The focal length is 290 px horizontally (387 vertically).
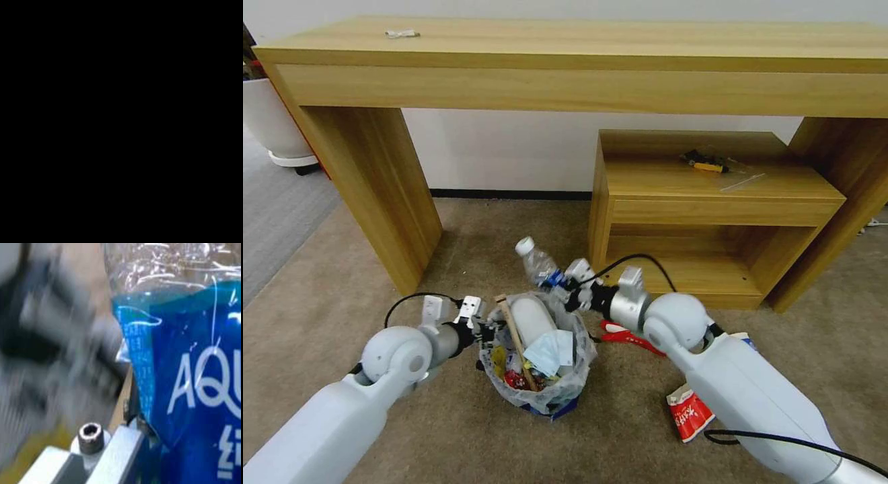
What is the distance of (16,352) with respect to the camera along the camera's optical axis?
0.656 ft

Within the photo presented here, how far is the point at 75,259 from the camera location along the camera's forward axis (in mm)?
925

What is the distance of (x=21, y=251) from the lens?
0.19m

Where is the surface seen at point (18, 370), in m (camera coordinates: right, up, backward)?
(-0.072, -0.004, -0.218)

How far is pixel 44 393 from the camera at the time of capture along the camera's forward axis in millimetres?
238

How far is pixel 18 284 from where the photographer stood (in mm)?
187

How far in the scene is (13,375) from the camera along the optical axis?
221 mm

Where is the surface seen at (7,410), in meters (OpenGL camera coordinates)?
(-0.083, -0.026, -0.228)

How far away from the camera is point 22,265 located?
0.19 meters

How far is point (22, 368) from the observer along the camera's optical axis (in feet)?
0.71

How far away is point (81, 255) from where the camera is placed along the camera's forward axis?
0.93m

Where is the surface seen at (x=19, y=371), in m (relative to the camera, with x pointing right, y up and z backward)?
(-0.072, -0.004, -0.219)

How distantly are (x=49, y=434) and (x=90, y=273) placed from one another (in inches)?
26.46
